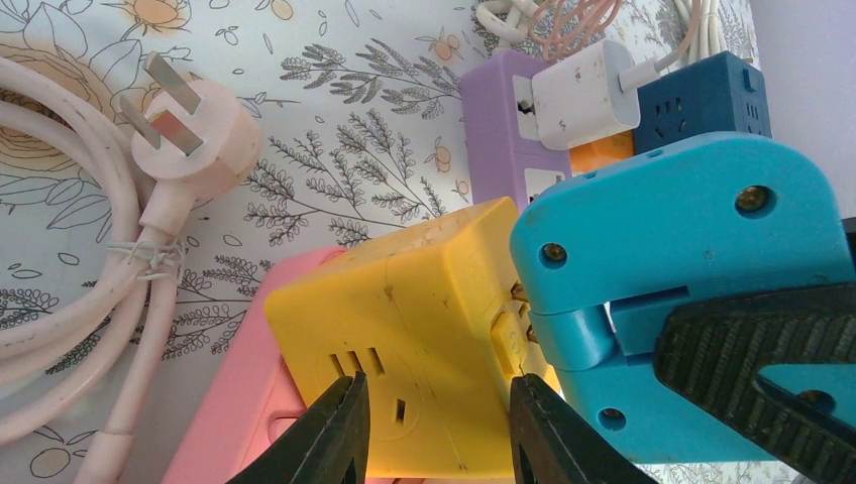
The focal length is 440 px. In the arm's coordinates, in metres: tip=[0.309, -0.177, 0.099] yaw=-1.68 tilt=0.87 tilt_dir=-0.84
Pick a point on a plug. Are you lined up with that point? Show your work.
Plug: at (197, 138)
Spot straight below the gripper: (425, 395)
Gap right in the image: about -0.043 m
Gap up in the image: about 0.070 m
Image right, in the arm's axes = (cos(yaw), sin(yaw)) = (cos(-1.68), sin(-1.68)) = (-0.109, -0.994)
Image up, in the arm's axes = (-sin(yaw), cos(yaw)) = (0.994, -0.109)
Move = gap right * image right + gap up * image up = -0.043 * (-0.109, -0.994) + 0.070 * (0.994, -0.109) = (0.074, 0.035) m
Target = tip + move = (0.309, -0.177) + (0.074, 0.035) = (0.383, -0.142) m
Length of the move = sqrt(0.074^2 + 0.035^2) = 0.082 m
Lined up (within 0.02 m)? 0.082 >= 0.02, so no
